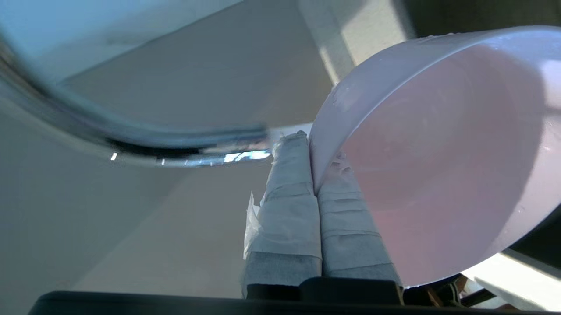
**Question:** Range to the surface at 330,74?
A) 27.6 centimetres
B) 57.0 centimetres
C) 242.7 centimetres
D) 117.6 centimetres
**Answer:** B) 57.0 centimetres

**Question:** Report the depth value at the surface at 77,77.
A) 45.7 centimetres
B) 72.2 centimetres
**Answer:** A) 45.7 centimetres

**Question:** Can you see whether the surface at 51,284 or the surface at 399,195 is farther from the camera?
A) the surface at 399,195
B) the surface at 51,284
**Answer:** B) the surface at 51,284

**Question:** Work out how far the surface at 77,77 is from the surface at 330,74.
A) 5.9 centimetres
B) 11.6 centimetres
C) 45.0 centimetres
D) 22.9 centimetres
**Answer:** C) 45.0 centimetres

